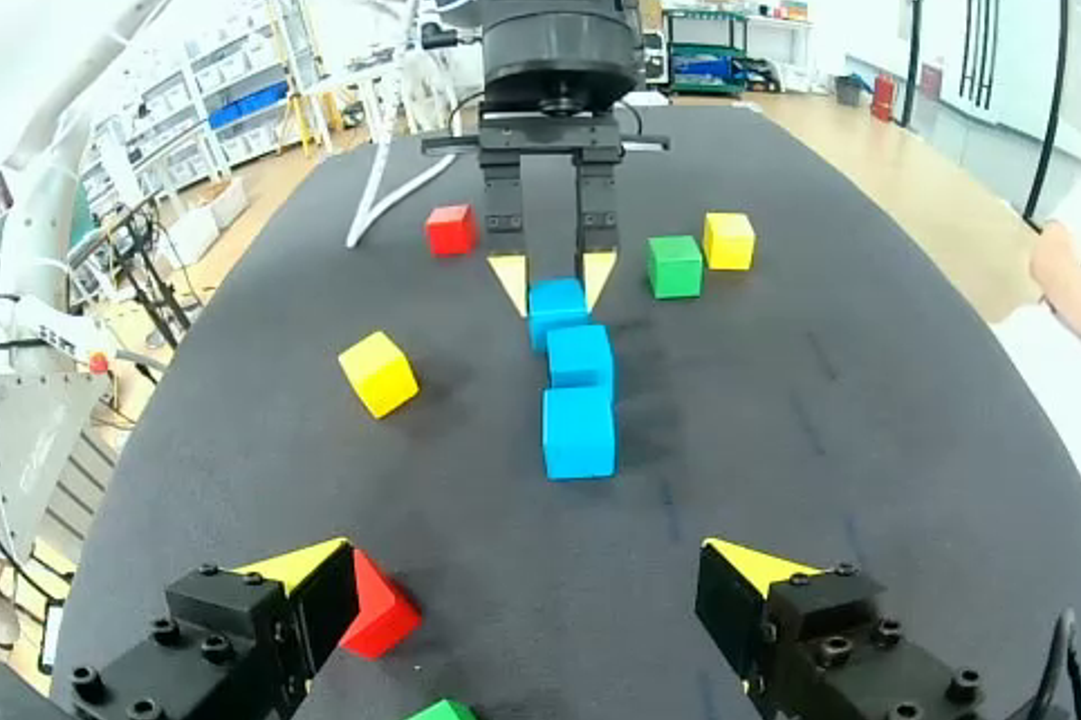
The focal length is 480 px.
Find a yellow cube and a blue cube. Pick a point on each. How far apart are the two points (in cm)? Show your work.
Yellow cube: at (377, 368), depth ≈ 23.9 cm
Blue cube: at (577, 413), depth ≈ 20.4 cm
Gap across the image ≈ 10.3 cm
Depth gap = 23.9 - 20.4 = 3.5 cm
Distance = sqrt(gap across the image^2 + depth gap^2) = sqrt(10.3^2 + 3.5^2) = 10.9 cm
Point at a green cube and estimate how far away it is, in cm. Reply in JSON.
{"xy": [676, 263], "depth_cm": 28.0}
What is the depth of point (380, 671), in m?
0.16
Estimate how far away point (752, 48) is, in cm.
327.2
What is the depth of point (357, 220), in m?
0.42
